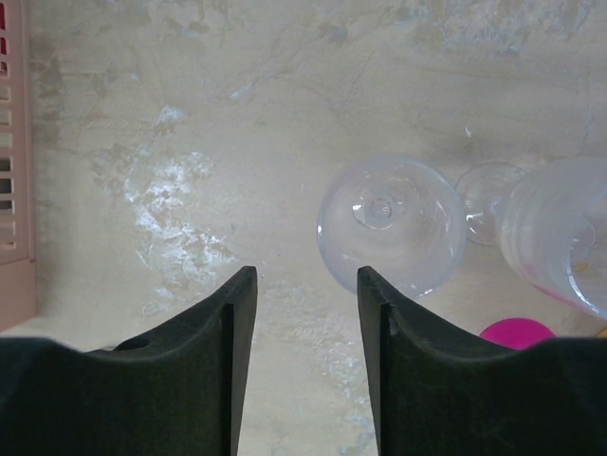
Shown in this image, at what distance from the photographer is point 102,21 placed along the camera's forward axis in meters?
0.332

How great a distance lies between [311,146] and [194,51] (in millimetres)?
133

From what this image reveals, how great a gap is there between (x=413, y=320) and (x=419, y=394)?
0.025 metres

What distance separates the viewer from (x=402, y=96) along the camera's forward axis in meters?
0.305

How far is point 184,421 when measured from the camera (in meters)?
0.068

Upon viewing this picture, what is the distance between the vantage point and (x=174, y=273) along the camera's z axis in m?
0.361

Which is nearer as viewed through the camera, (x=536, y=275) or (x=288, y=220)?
(x=536, y=275)

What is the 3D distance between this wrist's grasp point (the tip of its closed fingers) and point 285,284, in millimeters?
200

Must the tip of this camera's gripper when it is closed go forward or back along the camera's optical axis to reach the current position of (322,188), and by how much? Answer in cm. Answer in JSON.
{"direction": "forward", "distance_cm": 17.7}

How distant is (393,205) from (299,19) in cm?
17.4

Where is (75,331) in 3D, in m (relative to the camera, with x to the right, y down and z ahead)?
(-0.248, 0.103, 0.389)

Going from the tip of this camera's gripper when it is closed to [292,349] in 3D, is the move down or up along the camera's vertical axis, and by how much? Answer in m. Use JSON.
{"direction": "down", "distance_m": 0.095}

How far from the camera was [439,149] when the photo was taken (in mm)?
307

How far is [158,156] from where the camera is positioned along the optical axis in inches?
13.56

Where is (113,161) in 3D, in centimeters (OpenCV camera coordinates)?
(-18.7, -6.9, 35.2)

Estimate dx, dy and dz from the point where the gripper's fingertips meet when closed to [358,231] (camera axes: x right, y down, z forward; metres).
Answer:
(0.044, -0.017, 0.178)

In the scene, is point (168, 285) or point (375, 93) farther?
point (168, 285)

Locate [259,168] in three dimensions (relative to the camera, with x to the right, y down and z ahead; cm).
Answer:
(-4.5, -5.7, 33.2)

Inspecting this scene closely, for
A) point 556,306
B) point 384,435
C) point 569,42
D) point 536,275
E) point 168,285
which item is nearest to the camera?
point 384,435

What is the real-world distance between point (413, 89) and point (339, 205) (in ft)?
0.371

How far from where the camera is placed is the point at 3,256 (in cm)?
34.6

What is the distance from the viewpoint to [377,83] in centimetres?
30.6

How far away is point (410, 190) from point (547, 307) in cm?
15.4

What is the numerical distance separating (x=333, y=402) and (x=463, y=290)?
16.2cm

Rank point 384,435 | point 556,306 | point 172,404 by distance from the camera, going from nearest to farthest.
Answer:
point 172,404, point 384,435, point 556,306

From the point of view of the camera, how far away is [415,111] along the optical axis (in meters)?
0.305
